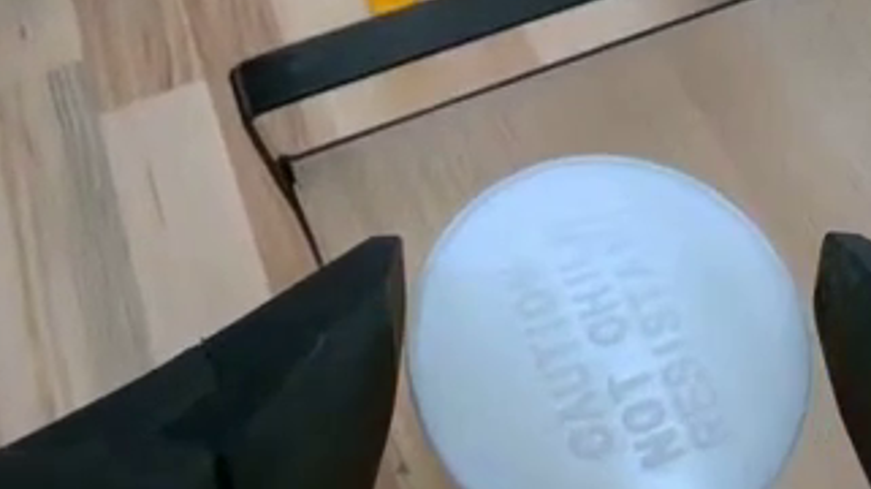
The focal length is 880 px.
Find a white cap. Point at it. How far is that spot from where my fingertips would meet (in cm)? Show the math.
Where the fingertips would meet: at (614, 272), depth ≈ 10.9 cm
White cap: at (609, 335), depth ≈ 9.7 cm
Forward = object depth − fingertip depth = 9.7 − 10.9 = -1.2 cm
Right of the fingertips ≈ -0.2 cm
Down from the fingertips ≈ 0.5 cm
Straight-line distance = √(forward² + right² + down²) = √((-1.2)² + (-0.2)² + 0.5²) = 1.3 cm
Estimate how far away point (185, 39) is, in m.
0.37
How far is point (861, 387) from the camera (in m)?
0.09
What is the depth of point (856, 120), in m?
0.19
